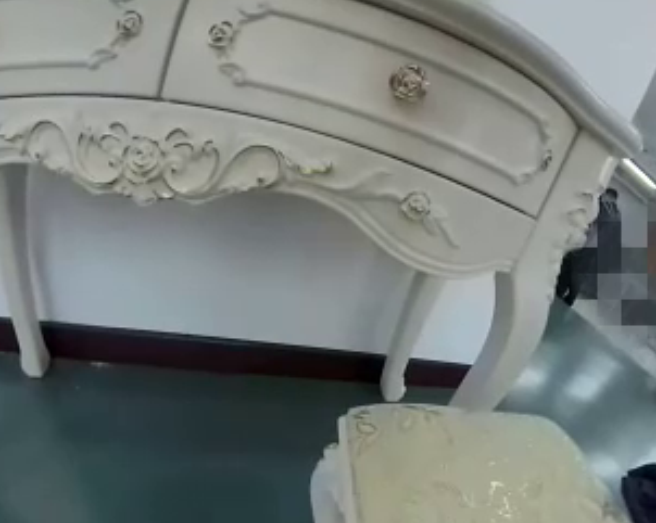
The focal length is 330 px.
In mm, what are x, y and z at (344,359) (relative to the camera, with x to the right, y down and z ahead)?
(37, 271, 914)

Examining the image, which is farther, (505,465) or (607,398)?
(607,398)

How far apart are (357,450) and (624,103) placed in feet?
3.589

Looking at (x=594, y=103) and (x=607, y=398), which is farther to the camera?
(x=607, y=398)

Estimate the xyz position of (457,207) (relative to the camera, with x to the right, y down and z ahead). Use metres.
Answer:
(0.125, -0.060, 0.322)

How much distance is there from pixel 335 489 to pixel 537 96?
0.434 m

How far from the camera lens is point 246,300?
2.804ft

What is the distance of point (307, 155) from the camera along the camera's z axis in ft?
1.046

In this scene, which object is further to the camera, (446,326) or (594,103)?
(446,326)

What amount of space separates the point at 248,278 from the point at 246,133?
0.556m

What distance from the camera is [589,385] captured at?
4.145 ft

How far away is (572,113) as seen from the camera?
0.979ft

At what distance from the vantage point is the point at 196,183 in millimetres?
324

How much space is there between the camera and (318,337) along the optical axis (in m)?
0.904

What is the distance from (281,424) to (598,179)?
0.810m

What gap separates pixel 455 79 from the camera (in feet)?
0.932

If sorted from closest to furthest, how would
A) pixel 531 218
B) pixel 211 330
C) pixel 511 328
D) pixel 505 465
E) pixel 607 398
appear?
pixel 505 465
pixel 531 218
pixel 511 328
pixel 211 330
pixel 607 398

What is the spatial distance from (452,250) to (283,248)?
53.6 centimetres

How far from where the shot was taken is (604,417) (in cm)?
100.0

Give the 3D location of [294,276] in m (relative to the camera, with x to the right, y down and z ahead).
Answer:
(-0.081, 0.036, 0.843)

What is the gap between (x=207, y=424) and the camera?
2.400ft

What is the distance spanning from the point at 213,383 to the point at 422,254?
734 millimetres

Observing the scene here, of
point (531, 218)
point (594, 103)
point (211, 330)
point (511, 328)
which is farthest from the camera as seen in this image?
point (211, 330)
